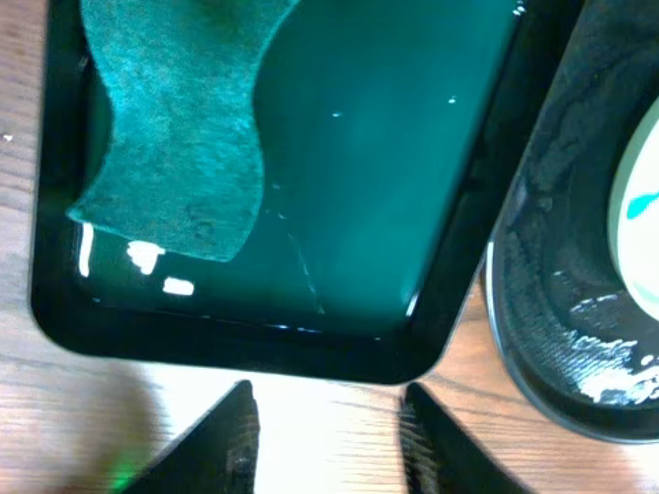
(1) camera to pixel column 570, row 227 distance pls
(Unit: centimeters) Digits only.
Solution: 26.3
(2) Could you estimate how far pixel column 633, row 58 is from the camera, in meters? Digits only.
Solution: 0.230
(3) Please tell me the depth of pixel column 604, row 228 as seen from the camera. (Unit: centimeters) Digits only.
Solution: 26.9
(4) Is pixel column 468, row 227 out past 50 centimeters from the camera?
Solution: No
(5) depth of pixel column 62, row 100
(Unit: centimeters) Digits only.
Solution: 15.9
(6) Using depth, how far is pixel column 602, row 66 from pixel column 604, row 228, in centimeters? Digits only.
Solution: 9.5
